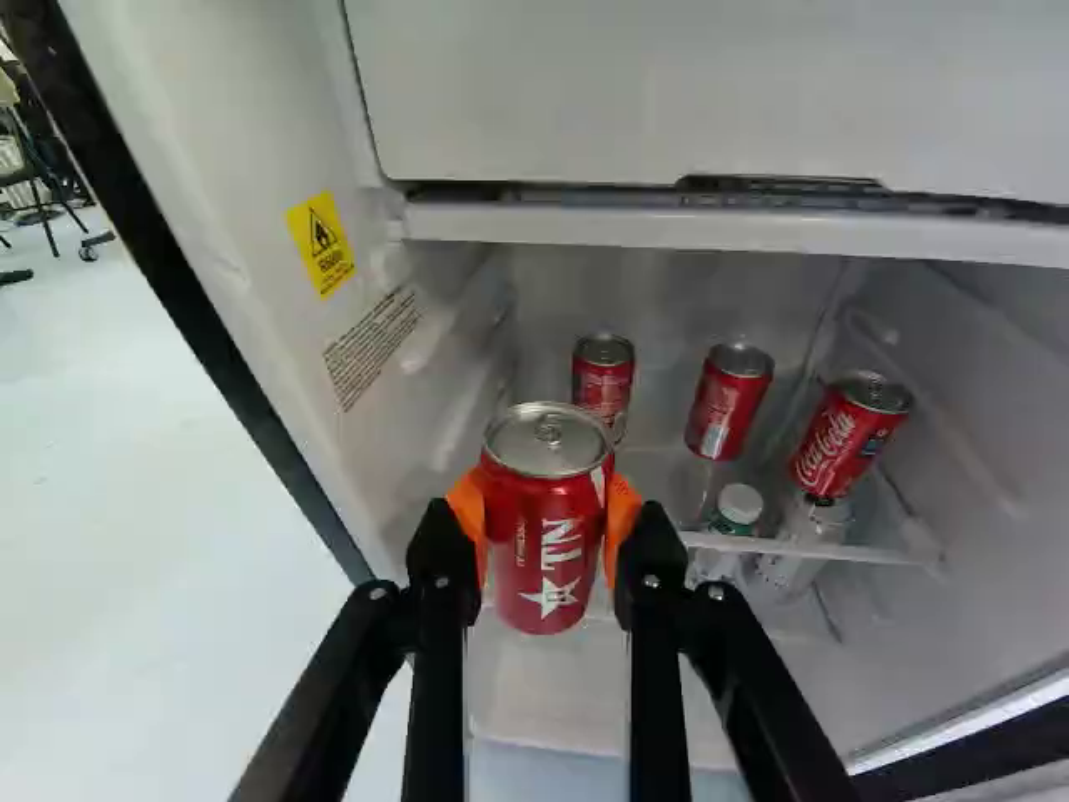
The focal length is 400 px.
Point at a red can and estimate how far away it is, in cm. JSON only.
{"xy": [737, 371], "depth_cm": 34.1}
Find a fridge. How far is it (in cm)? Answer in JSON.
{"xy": [825, 182], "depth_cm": 16.4}
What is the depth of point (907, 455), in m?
0.35
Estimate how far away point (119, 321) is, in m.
1.46
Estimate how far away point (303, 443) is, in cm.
17.1
